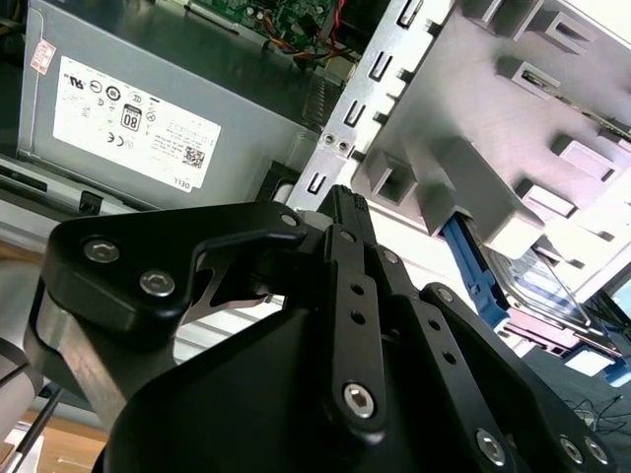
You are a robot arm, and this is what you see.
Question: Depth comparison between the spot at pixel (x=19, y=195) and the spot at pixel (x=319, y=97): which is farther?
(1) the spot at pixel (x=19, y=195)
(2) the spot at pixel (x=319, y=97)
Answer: 2

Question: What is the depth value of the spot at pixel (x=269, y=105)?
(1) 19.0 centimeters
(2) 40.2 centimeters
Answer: 1

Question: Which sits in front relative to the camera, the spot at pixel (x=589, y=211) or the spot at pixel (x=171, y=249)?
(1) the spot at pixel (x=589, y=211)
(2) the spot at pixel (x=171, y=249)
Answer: 2

